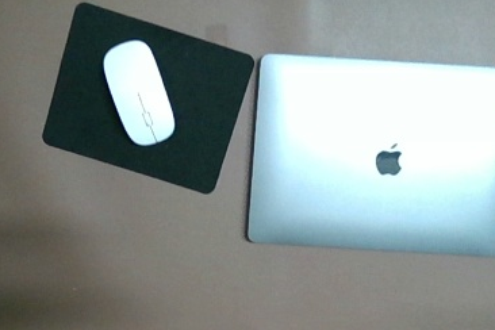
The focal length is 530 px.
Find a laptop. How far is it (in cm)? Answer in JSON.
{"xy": [380, 154], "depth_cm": 59.3}
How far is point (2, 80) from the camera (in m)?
0.596
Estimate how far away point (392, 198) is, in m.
0.603
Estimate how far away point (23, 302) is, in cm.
64.6
